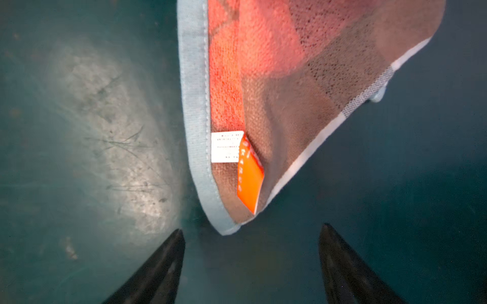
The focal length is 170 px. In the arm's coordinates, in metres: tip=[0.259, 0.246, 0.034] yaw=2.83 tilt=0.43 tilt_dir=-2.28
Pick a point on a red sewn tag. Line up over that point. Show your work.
Red sewn tag: pixel (251, 170)
Where the gripper would land: (238, 222)
Offset right in the image ≈ 0.006 m
Offset up in the image ≈ 0.036 m
Image right, in the arm's axes = (cos(yaw), sin(yaw)) = (cos(2.83), sin(2.83)) = (-0.952, 0.307)
Image up, in the arm's axes = (-sin(yaw), cos(yaw)) = (-0.307, -0.952)
Move = offset right · image right + offset up · image up = 0.006 · (-0.952, 0.307) + 0.036 · (-0.307, -0.952) = (-0.017, -0.032) m
New position = tip + move = (0.259, 0.246) + (-0.017, -0.032) = (0.242, 0.214) m
Length of the move = √((-0.017)² + (-0.032)²) = 0.036 m
Already lined up (within 0.02 m)? 0.036 ≥ 0.02, so no
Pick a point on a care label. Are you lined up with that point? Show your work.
Care label: pixel (225, 140)
Where the gripper would land: (238, 222)
Offset right in the image ≈ -0.007 m
Offset up in the image ≈ 0.050 m
Image right, in the arm's axes = (cos(yaw), sin(yaw)) = (cos(2.83), sin(2.83)) = (-0.952, 0.307)
Image up, in the arm's axes = (-sin(yaw), cos(yaw)) = (-0.307, -0.952)
Move = offset right · image right + offset up · image up = -0.007 · (-0.952, 0.307) + 0.050 · (-0.307, -0.952) = (-0.009, -0.050) m
New position = tip + move = (0.259, 0.246) + (-0.009, -0.050) = (0.250, 0.196) m
Length of the move = √((-0.009)² + (-0.050)²) = 0.051 m
Lined up (within 0.02 m)? 0.051 ≥ 0.02, so no
